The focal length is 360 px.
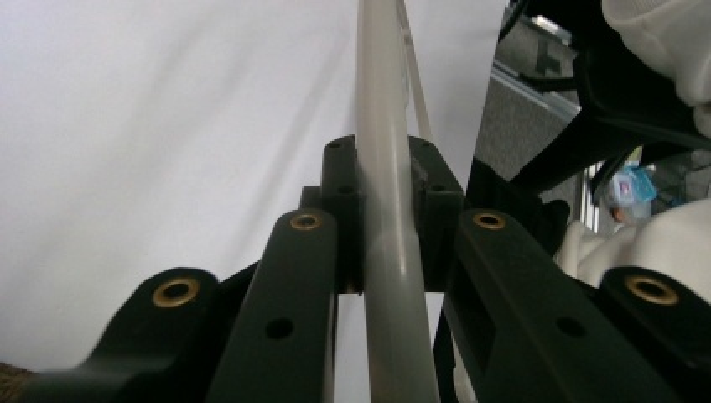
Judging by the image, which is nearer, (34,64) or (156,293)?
(156,293)

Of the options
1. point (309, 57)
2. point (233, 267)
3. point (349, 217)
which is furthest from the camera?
point (309, 57)

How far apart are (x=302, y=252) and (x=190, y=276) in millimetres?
21

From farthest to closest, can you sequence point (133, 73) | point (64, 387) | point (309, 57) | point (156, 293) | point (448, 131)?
1. point (448, 131)
2. point (309, 57)
3. point (133, 73)
4. point (156, 293)
5. point (64, 387)

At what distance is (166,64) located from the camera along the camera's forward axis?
29.0 cm

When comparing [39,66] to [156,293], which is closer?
[156,293]

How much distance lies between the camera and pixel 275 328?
5.6 centimetres

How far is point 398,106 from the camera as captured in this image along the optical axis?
0.357 feet

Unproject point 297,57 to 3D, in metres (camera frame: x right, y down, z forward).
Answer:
(-0.052, -0.132, 0.334)

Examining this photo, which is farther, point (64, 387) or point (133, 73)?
point (133, 73)

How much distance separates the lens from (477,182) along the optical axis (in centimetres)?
47.7

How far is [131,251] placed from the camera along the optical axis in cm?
23.8

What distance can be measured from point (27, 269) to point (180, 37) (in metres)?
0.20

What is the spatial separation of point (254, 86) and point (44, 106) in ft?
0.48

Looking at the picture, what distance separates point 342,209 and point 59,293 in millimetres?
224

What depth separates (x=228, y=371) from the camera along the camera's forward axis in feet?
0.16

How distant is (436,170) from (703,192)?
6.224 feet

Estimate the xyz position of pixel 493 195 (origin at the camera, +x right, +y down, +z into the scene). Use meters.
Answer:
(0.186, -0.007, 0.480)

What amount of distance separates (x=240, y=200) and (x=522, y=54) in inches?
62.26

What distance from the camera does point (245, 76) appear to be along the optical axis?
31.0cm

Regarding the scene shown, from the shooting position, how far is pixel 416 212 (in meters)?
0.09

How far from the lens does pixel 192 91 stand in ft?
0.95

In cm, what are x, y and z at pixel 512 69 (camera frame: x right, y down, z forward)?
(63.1, -52.2, 143.8)
